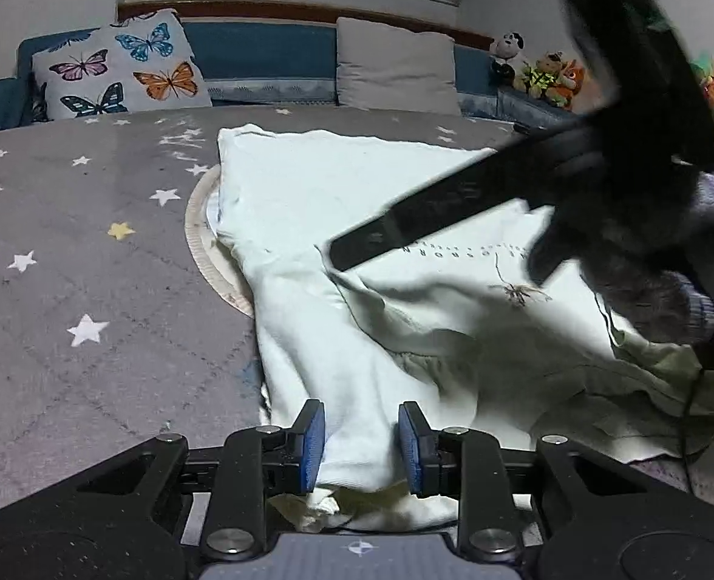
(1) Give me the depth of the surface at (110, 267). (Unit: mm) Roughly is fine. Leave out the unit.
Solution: 257
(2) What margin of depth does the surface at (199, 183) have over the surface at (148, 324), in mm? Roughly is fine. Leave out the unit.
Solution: 141
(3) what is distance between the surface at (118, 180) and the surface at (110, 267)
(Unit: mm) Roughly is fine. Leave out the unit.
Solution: 139
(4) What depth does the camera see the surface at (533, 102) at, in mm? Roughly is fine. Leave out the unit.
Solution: 1945
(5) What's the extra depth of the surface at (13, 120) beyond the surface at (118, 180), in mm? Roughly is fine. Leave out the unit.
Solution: 874
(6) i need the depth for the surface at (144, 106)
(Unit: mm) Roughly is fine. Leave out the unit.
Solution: 1323
